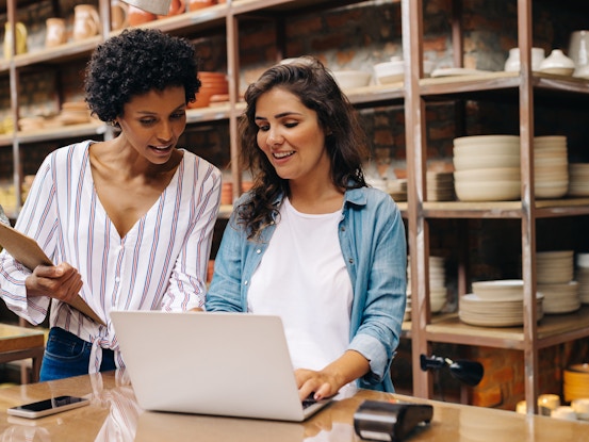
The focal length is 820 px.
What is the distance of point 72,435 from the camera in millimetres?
1333

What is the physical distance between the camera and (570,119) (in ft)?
12.4

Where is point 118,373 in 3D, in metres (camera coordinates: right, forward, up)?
(-0.39, 1.80, -0.34)

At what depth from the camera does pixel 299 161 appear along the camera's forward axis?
187cm

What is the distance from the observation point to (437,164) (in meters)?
3.44

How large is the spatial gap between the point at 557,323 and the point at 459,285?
1.61ft

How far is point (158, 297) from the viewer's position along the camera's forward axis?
196 cm

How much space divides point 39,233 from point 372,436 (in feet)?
3.64

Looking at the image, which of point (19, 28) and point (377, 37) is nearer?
point (377, 37)

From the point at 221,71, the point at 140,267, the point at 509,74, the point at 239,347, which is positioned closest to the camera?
the point at 239,347

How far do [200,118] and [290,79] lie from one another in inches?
73.0

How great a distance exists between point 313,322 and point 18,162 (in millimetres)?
3404

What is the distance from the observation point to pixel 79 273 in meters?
1.95

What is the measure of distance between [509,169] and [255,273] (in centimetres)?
134

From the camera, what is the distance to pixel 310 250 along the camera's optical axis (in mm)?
1867

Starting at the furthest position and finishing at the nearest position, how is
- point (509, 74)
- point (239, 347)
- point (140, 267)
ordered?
point (509, 74), point (140, 267), point (239, 347)

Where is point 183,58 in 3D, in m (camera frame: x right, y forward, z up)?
(-0.27, 1.96, 0.39)

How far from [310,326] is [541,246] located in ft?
7.12

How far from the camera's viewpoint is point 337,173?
197cm

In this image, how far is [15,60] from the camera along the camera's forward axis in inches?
187

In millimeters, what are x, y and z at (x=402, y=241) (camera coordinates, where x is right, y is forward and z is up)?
(243, 1846, -46)

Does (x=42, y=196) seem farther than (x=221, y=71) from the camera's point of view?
No

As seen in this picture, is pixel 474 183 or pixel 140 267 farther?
pixel 474 183
